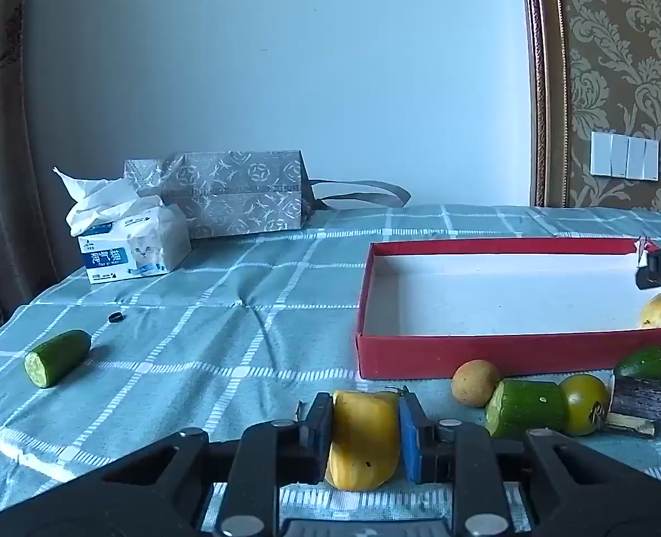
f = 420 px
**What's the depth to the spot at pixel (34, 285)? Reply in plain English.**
The camera's distance to the spot at pixel (34, 285) comes out to 89.9cm.

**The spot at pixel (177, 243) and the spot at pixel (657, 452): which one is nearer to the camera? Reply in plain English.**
Looking at the spot at pixel (177, 243) and the spot at pixel (657, 452), the camera sits closer to the spot at pixel (657, 452).

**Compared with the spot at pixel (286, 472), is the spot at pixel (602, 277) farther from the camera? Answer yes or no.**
Yes.

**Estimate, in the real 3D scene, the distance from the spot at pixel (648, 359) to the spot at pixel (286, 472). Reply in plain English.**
A string stretched from the spot at pixel (648, 359) to the spot at pixel (286, 472) would measure 24.2cm.

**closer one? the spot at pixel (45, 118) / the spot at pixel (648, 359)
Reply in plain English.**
Of the spot at pixel (45, 118) and the spot at pixel (648, 359), the camera is closer to the spot at pixel (648, 359).

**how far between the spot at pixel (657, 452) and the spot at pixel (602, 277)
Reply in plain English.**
The distance from the spot at pixel (657, 452) to the spot at pixel (602, 277) is 24.9cm.

